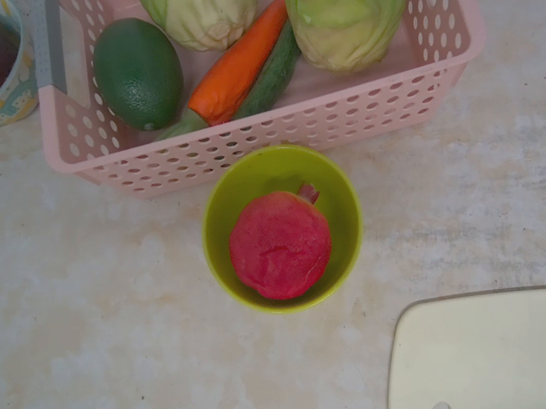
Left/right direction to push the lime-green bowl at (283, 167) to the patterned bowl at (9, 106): left.
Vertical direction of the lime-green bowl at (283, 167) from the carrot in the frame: down
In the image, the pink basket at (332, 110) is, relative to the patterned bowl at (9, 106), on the right.
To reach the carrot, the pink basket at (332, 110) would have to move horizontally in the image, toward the left.
